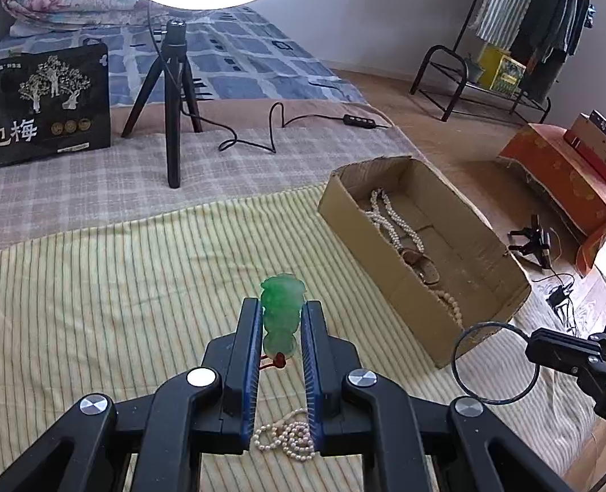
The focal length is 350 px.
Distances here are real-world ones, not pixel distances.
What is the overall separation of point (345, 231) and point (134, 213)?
0.244m

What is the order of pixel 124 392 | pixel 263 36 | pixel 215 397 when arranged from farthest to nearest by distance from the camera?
pixel 263 36, pixel 124 392, pixel 215 397

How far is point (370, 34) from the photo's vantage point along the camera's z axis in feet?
5.800

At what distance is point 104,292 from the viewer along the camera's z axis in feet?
0.938

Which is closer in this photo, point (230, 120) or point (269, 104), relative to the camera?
point (230, 120)

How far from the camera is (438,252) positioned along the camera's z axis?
45.6cm

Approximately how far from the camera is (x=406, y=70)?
6.839 ft

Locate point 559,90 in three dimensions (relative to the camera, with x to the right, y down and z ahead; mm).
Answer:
(2337, -1318, 2273)

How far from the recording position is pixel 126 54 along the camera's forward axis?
66.8 cm

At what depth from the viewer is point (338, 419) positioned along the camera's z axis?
7.5 centimetres

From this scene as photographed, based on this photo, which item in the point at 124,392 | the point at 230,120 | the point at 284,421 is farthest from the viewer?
the point at 230,120

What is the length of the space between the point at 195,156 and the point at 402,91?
6.091 feet

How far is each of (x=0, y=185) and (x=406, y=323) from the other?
519mm

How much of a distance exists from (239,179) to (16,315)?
0.318 metres

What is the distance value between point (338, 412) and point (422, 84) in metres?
2.468

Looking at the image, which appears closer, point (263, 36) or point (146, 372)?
point (146, 372)

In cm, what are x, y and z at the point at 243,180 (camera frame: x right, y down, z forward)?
(-7.7, -8.5, 44.9)

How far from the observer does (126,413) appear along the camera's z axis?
65 millimetres

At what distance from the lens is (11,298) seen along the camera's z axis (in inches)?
9.53

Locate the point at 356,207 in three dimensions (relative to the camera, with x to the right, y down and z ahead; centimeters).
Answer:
(5.8, -4.1, 37.4)

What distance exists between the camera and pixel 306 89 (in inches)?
29.50

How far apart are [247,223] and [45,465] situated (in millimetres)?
360
